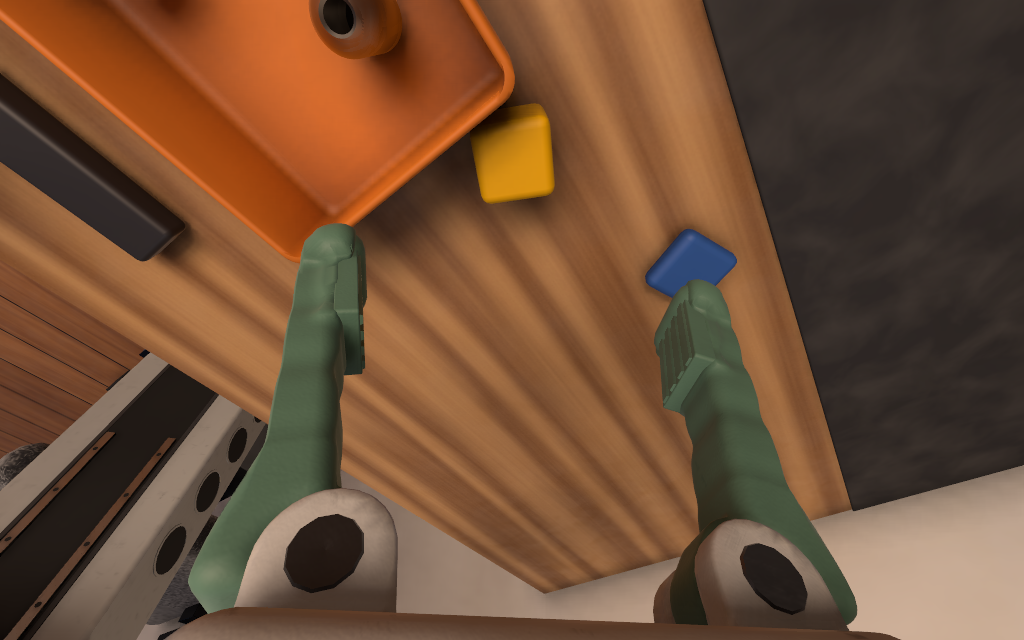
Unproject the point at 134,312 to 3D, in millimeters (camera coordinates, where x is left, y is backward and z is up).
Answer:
(274, -288, 5)

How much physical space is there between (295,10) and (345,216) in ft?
0.307

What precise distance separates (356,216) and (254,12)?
105 millimetres

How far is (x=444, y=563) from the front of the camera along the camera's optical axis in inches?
29.66

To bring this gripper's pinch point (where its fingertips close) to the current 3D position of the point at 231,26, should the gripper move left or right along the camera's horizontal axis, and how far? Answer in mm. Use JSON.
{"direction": "left", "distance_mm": 136}

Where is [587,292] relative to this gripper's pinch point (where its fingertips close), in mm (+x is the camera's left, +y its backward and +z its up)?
(-51, -149, 9)

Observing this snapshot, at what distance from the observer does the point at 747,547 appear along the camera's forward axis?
0.202ft

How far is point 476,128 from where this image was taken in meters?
0.182

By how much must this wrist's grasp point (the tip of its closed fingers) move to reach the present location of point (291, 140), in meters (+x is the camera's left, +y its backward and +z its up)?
(0.124, -0.082, 0.088)

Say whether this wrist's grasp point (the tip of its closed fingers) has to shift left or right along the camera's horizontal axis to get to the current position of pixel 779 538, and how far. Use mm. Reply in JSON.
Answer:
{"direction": "right", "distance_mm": 40}

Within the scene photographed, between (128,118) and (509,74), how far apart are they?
0.507ft

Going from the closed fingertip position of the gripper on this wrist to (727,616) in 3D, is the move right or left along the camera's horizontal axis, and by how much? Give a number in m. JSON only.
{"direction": "right", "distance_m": 0.026}

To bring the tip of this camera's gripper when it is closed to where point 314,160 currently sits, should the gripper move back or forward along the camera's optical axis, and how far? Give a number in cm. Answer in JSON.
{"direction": "forward", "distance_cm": 8.8}

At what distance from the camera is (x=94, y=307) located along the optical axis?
28.4 centimetres

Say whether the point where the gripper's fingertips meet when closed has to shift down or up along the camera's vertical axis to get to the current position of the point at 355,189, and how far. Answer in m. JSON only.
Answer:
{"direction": "up", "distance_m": 0.066}

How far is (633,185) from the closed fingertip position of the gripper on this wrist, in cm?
14.4

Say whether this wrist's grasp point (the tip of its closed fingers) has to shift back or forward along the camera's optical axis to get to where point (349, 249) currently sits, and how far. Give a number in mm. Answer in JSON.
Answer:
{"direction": "back", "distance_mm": 24}

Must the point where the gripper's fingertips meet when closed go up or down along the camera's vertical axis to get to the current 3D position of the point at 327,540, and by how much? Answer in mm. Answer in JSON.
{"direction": "down", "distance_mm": 39}

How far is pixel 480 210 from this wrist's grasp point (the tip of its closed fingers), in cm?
12.7

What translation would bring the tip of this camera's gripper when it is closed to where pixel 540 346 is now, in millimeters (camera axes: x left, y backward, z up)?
(-19, -178, -31)
